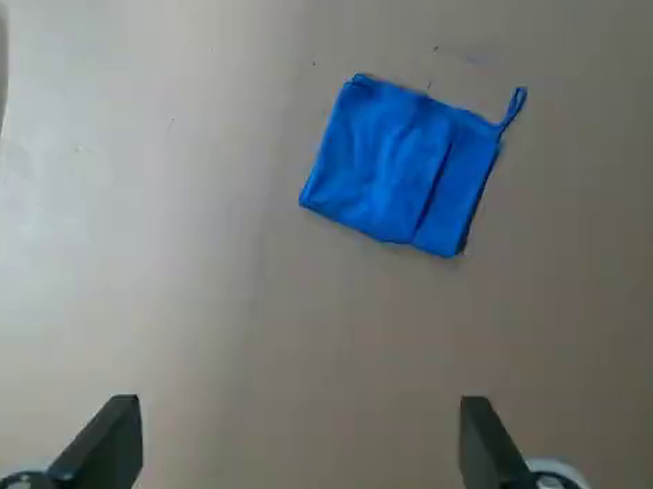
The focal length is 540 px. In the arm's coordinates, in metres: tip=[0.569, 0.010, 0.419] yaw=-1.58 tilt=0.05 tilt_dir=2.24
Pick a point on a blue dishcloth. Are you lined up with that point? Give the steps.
Blue dishcloth: pixel (405, 160)
Spot straight below the gripper: (341, 208)
Gap right in the image ≈ 0.065 m
Gap up in the image ≈ 0.049 m
Image right, in the arm's axes = (cos(yaw), sin(yaw)) = (cos(-1.58), sin(-1.58)) = (-0.009, -1.000)
Image up, in the arm's axes = (-sin(yaw), cos(yaw)) = (1.000, -0.009)
Move = gap right · image right + gap up · image up = 0.065 · (-0.009, -1.000) + 0.049 · (1.000, -0.009) = (0.048, -0.065) m
New position = tip + move = (0.569, 0.010) + (0.048, -0.065) = (0.617, -0.055) m
Distance to move = √(0.048² + (-0.065)²) = 0.081 m
Lined up (within 0.02 m)? 0.081 ≥ 0.02, so no
